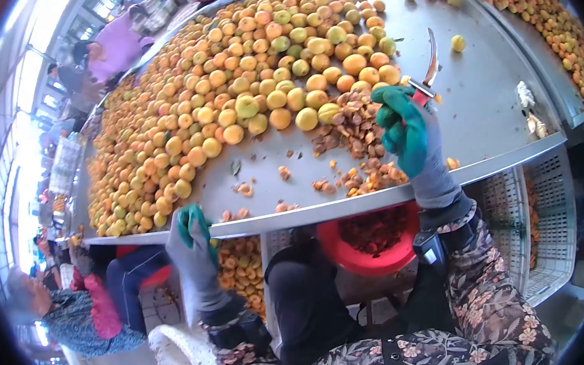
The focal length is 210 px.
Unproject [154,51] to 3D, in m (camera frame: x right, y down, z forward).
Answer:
(-0.823, -0.767, 0.883)

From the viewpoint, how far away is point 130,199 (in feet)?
1.722

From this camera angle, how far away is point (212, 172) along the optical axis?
48.7cm

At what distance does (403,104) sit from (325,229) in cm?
38.9

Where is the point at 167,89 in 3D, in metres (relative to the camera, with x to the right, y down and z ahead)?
(-0.406, -0.295, 0.551)

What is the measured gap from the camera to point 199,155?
47.1 centimetres

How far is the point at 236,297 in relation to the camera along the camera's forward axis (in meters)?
0.292

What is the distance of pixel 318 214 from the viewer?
13.09 inches

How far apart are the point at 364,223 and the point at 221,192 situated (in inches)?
17.17

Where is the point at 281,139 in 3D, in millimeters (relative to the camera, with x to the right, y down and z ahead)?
(-23, -91, 441)

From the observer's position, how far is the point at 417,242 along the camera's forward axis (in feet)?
0.738

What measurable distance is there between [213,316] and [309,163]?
0.318 metres

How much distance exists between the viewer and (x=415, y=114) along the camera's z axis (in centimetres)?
19.9

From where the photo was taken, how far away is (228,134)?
0.447m

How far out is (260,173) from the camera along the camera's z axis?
0.443 meters

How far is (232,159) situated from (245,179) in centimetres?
6.2
